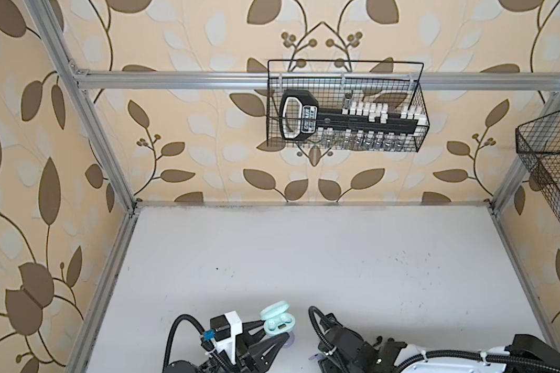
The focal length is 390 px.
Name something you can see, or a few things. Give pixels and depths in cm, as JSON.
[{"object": "black tool in basket", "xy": [301, 116], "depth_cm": 84.8}]
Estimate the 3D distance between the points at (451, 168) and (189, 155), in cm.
78.1
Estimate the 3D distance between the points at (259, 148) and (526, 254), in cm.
84.5
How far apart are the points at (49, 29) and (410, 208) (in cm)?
104.3
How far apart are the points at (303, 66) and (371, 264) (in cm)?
54.7
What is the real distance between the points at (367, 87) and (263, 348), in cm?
65.9
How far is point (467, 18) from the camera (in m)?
0.837
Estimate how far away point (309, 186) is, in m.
1.214
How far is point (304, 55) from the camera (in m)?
0.901
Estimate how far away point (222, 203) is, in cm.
125.1
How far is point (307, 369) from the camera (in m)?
0.893
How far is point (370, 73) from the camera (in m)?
0.932
